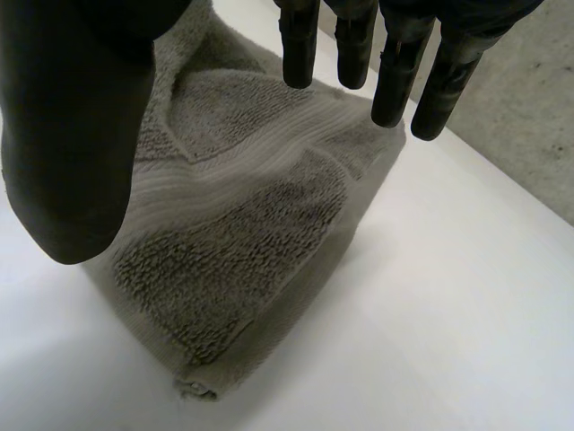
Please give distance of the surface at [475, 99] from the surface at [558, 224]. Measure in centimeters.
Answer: About 24.5 centimeters
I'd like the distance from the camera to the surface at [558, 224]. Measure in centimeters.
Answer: About 52.2 centimeters
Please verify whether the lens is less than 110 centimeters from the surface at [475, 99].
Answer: Yes
